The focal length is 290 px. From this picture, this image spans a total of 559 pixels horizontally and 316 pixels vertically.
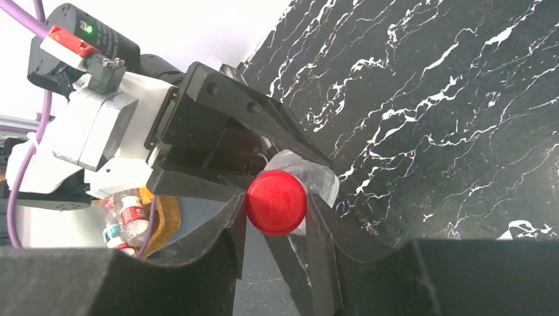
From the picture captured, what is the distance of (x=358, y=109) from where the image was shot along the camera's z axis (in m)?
0.481

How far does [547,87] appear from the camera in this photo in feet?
1.056

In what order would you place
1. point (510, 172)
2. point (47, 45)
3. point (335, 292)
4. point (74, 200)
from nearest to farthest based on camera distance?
point (335, 292)
point (47, 45)
point (510, 172)
point (74, 200)

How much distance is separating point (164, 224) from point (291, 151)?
647mm

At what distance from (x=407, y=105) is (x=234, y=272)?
0.396m

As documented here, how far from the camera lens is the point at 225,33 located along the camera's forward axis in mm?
690

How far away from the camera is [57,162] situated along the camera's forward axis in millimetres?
361

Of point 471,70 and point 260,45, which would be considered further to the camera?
point 260,45

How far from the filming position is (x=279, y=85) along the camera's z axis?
0.616m

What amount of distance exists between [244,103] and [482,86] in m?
0.329

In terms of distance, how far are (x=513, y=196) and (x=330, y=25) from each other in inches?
15.83

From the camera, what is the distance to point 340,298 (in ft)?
0.235

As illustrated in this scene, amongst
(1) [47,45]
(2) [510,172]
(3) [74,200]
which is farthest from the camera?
(3) [74,200]

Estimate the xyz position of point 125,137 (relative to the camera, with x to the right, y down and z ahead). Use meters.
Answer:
(-0.104, -0.014, 0.194)

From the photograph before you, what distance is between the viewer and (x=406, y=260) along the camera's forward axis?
0.041 metres

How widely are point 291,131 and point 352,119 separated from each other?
286 millimetres

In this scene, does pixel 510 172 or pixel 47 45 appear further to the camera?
pixel 510 172

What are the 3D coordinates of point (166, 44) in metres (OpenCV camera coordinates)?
(-0.253, -0.254, 0.648)

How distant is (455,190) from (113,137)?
0.386 m

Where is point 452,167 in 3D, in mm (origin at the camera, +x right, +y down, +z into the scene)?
(226, 12, 375)

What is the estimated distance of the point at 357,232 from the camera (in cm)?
9.0

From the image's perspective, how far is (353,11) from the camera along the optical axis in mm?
512

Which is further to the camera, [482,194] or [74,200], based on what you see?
[74,200]
